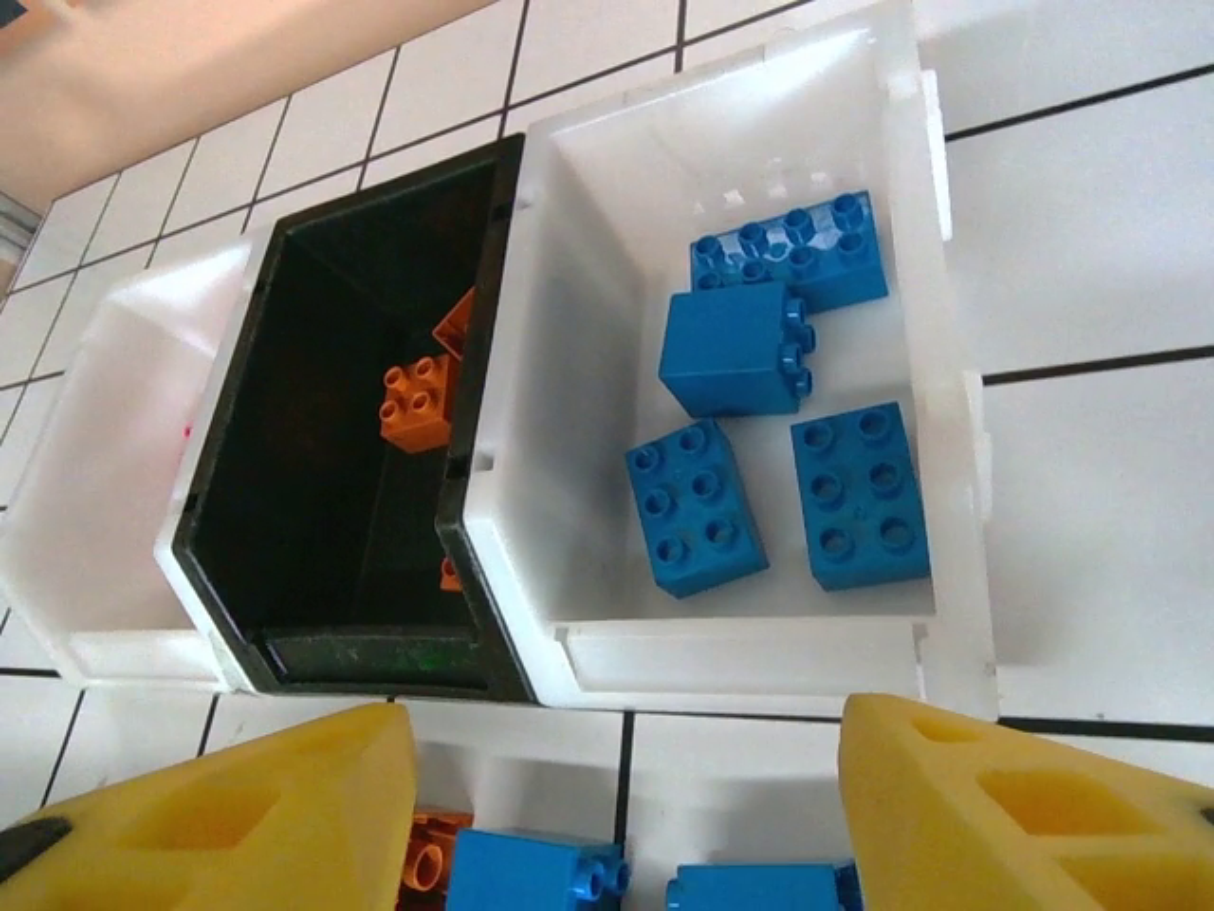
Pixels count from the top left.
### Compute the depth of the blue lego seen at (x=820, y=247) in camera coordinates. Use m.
Somewhere near 0.249 metres.

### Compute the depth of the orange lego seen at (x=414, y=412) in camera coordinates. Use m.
Somewhere near 0.298 metres.

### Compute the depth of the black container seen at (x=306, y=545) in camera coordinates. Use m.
Somewhere near 0.286 metres.

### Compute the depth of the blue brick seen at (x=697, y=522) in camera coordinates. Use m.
Somewhere near 0.227 metres.

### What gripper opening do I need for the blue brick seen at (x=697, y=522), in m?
0.033 metres, roughly.

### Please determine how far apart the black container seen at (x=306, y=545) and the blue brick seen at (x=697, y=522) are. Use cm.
I get 15.5 centimetres.

